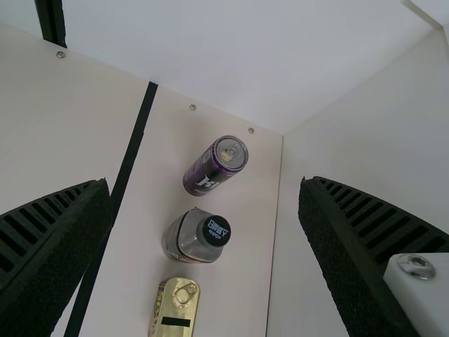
**Question:** The can seen at column 210, row 168 less wide than 3.5 cm? Answer yes or no.
**Answer:** no

**Question:** How far back from the lens is the can seen at column 210, row 168? Round it.
**Answer:** 40 cm

